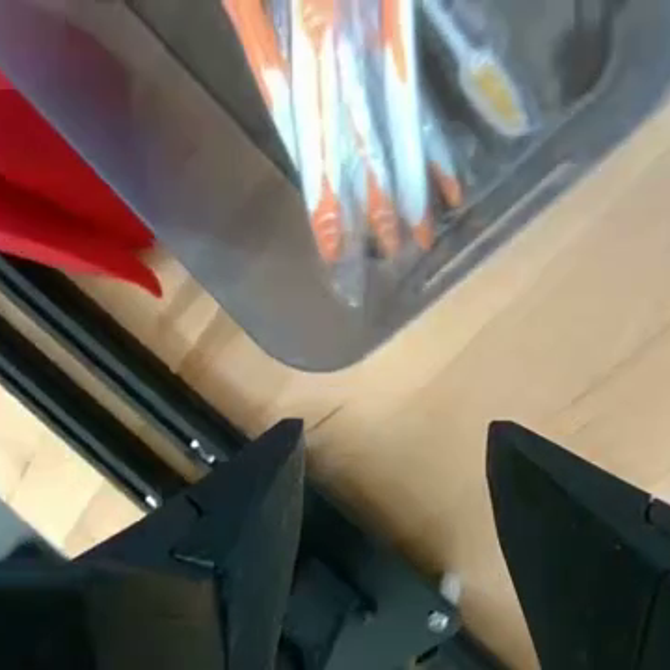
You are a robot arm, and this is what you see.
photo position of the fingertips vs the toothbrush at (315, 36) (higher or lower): lower
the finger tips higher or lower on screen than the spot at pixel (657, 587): higher
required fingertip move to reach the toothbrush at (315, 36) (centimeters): left: 1.7 / up: 7.8 / forward: 8.6
